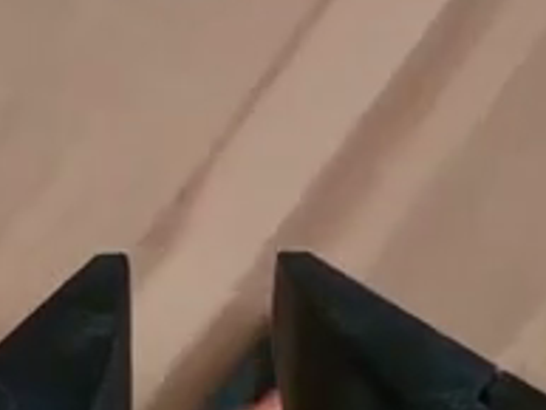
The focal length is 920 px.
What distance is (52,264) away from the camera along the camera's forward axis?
0.36m

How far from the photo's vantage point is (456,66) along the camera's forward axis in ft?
1.29

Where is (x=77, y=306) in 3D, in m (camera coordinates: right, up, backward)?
(-0.018, -0.009, -0.085)

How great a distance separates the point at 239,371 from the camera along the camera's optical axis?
0.40 m

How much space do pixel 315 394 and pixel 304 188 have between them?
29.9cm

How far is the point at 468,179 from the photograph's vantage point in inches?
16.49

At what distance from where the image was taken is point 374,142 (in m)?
0.39

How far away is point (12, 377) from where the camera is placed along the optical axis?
7.0 centimetres

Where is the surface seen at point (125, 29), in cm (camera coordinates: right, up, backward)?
(-5.5, 6.6, -33.5)

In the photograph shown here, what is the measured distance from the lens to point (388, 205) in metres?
0.41

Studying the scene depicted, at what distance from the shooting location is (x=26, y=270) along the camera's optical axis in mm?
357

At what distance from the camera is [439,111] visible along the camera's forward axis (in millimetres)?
400

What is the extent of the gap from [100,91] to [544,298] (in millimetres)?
241

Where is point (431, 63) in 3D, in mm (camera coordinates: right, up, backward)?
(64, 59, -389)

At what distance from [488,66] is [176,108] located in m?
0.14
